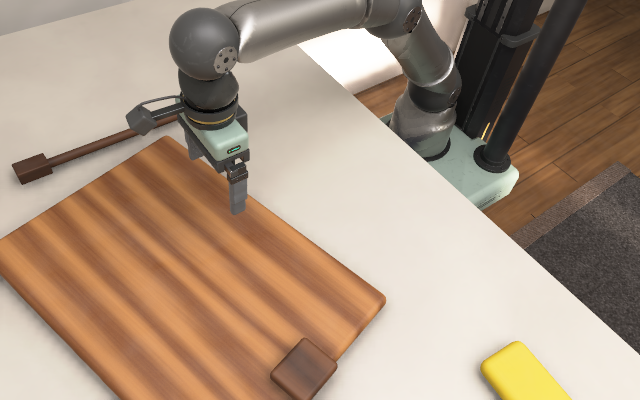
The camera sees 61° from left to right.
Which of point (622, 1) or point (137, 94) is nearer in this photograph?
point (137, 94)

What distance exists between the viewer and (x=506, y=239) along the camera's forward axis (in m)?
0.891

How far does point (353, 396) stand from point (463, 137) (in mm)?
811

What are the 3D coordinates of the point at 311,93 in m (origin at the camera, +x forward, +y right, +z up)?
(1.076, -0.017, 0.213)

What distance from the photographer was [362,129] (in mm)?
1024

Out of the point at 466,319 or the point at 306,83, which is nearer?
the point at 466,319

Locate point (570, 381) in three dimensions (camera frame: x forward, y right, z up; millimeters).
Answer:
(744, 346, -251)

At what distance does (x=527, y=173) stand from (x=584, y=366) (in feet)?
5.306

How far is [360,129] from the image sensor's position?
102.4 centimetres

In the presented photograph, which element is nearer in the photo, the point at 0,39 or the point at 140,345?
the point at 140,345

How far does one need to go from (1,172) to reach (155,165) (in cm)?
24.7

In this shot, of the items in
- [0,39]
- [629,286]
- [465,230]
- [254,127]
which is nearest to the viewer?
[465,230]

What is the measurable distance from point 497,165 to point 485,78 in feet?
0.667

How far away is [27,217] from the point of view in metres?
0.826

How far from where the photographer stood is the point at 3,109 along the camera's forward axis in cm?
96.5

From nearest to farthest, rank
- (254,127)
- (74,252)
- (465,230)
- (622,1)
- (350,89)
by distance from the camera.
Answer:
(74,252), (465,230), (254,127), (350,89), (622,1)

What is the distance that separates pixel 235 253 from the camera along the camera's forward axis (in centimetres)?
79.6

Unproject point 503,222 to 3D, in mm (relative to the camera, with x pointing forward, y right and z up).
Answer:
(2078, 708, -87)

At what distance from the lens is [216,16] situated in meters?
0.571

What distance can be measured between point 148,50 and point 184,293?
594mm

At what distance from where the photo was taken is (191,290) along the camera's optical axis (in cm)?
75.1

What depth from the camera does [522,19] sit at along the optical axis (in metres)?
1.103

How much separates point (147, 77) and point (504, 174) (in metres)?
0.818
